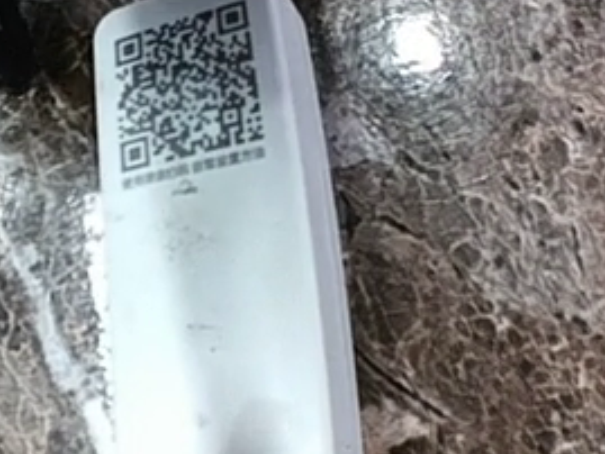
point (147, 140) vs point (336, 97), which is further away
Point (336, 97), by depth.
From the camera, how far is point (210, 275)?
Close to 11.7 cm.
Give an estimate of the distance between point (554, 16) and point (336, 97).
roughly 4.6 cm
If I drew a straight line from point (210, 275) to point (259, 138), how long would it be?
About 2.3 cm, straight-line.
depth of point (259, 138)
Estimated at 11.9 cm.
